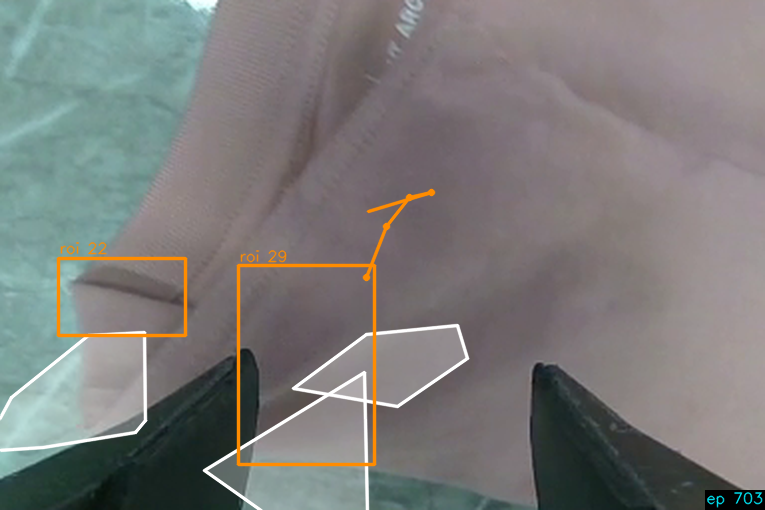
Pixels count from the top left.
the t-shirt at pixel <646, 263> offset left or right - 0.06 m to the right
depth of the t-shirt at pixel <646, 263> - 0.18 m
